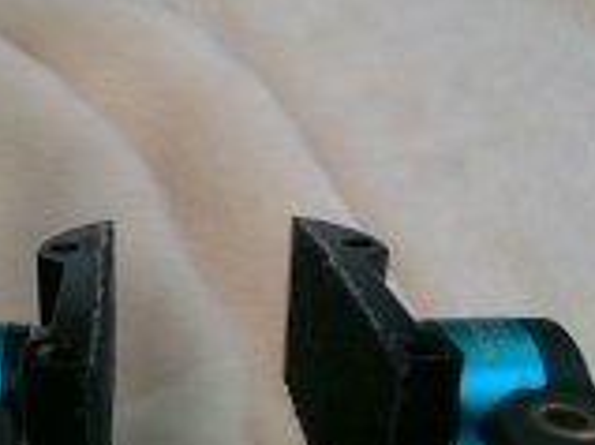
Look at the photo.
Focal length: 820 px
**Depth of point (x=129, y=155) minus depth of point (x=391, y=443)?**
5.9 in

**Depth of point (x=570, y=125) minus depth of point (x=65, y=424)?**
8.9 in

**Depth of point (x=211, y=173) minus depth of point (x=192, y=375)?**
2.0 in

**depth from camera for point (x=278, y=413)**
7.9 in

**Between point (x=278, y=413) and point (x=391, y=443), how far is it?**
4.9 in

